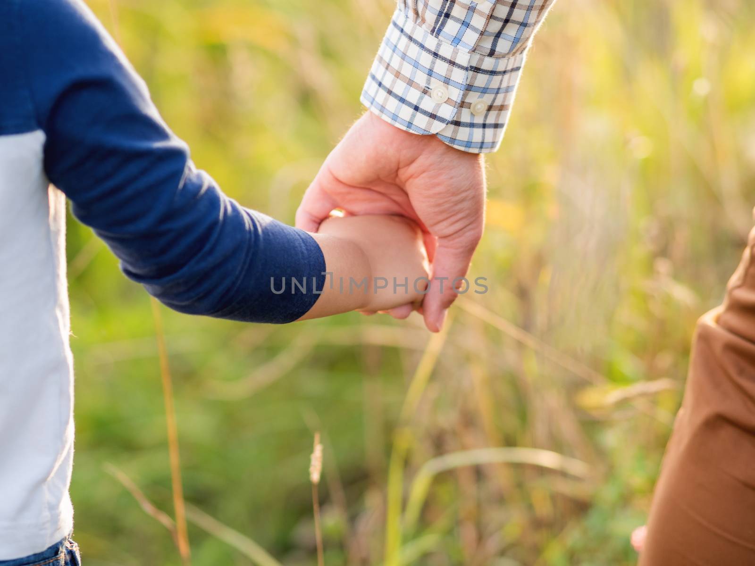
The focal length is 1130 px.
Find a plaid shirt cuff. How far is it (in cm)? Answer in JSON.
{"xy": [441, 87], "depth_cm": 77.9}
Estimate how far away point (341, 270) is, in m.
0.75
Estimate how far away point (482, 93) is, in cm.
79.1
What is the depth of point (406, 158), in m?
0.80
